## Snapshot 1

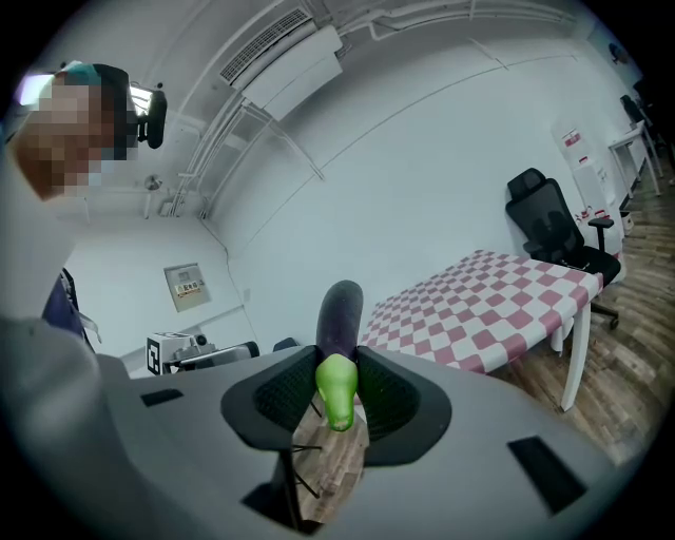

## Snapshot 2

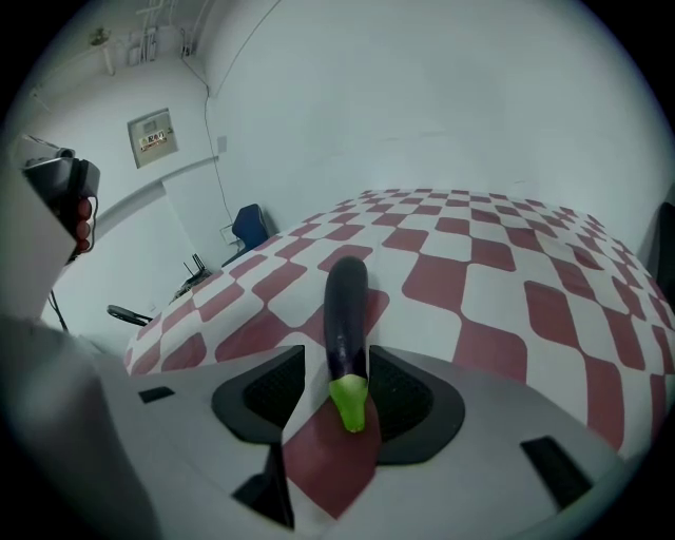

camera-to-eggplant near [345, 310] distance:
0.11 m
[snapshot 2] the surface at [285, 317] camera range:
0.17 m
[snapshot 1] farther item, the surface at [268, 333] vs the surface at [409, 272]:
the surface at [268, 333]
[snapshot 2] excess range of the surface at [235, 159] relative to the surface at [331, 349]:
1.17 m
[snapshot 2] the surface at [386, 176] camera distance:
0.62 m
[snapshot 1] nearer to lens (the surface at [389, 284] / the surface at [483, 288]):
the surface at [483, 288]
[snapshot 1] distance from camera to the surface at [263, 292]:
1.93 m
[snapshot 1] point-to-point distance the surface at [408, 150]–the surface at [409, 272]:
1.03 m
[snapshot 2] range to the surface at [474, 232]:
0.23 m
